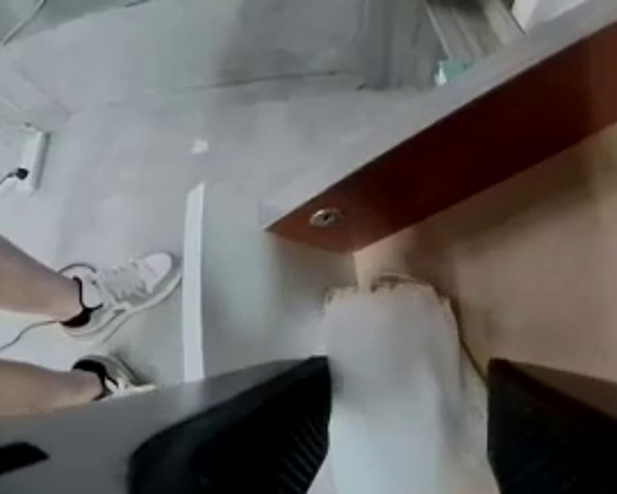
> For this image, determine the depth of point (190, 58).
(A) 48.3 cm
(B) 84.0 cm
(B) 84.0 cm
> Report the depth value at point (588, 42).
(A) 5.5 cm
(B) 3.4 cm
(A) 5.5 cm
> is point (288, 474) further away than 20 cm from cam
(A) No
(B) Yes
(A) No
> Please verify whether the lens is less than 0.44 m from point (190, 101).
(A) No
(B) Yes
(A) No
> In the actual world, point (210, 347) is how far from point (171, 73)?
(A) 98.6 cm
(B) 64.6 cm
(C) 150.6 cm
(A) 98.6 cm
